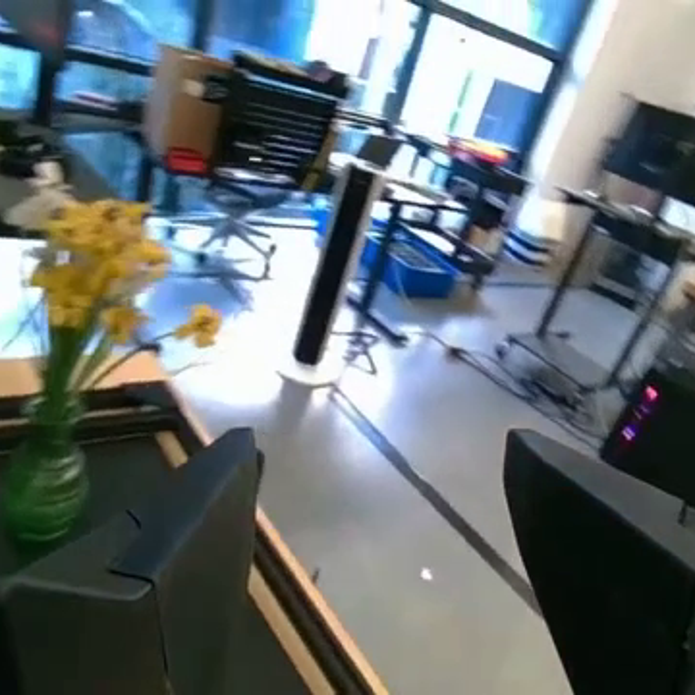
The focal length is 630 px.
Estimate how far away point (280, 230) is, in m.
4.45
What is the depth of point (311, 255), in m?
4.28
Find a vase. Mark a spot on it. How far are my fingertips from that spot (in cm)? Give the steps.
Where the fingertips would meet: pixel (399, 453), depth ~ 10.9 cm
Vase: pixel (45, 479), depth ~ 53.9 cm
Ahead = object depth - fingertip depth = 53.9 - 10.9 = 43.0 cm
Right of the fingertips ~ -26.4 cm
Down from the fingertips ~ 9.7 cm
Straight-line distance = sqrt(ahead**2 + right**2 + down**2) = sqrt(43.0**2 + (-26.4)**2 + 9.7**2) = 51.4 cm
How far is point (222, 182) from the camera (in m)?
2.37
